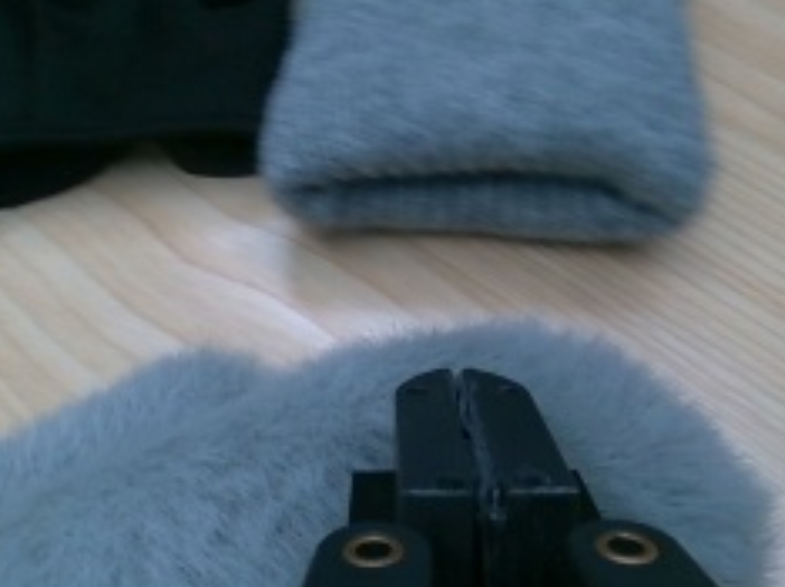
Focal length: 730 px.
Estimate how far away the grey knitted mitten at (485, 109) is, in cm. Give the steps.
Physical span ≈ 8.0 cm
Endpoints: (270, 109), (699, 109)
Span in pixels = 699 - 270 = 429 px
Distance from the camera = focal length · physical span / span in pixels = 730 · 8.0 / 429 = 13.6 cm
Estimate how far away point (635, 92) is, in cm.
12.9
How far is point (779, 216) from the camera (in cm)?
15.7
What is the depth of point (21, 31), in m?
0.166
